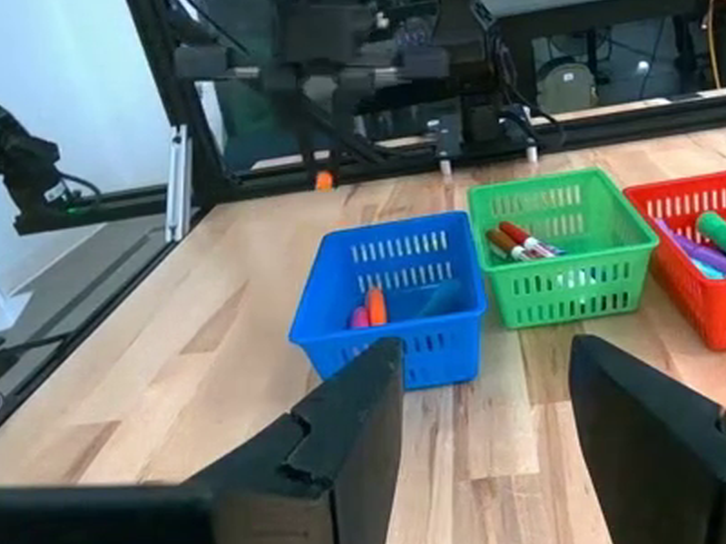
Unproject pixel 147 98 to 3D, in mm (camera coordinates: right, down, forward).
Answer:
(-1042, -851, 3004)

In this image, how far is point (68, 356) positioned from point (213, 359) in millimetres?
142

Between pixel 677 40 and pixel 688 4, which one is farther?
pixel 677 40

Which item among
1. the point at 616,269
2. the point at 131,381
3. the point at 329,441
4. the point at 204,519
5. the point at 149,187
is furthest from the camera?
the point at 149,187

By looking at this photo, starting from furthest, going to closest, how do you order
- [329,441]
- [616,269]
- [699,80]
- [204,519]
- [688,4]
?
[699,80], [688,4], [616,269], [329,441], [204,519]

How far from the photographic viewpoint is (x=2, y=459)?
0.399 meters

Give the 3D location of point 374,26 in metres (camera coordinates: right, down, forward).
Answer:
(0.009, -0.162, 0.387)

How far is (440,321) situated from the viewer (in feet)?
1.050

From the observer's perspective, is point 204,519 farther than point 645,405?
No

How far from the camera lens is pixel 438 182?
27.71 inches

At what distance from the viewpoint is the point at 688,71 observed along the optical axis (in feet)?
7.467

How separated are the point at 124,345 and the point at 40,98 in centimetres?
243.7

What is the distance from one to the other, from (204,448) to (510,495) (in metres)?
0.184

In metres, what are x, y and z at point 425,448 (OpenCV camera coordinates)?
(0.034, 0.094, 0.314)

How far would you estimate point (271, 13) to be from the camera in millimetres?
370

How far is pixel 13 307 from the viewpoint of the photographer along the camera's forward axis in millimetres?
2464

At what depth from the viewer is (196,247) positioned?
0.679 metres

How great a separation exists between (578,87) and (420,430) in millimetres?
2149

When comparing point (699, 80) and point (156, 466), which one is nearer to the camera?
point (156, 466)

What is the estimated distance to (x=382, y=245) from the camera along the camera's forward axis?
0.461 meters

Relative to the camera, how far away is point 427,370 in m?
0.343

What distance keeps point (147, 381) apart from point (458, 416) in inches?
9.26

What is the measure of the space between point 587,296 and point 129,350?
1.155 ft
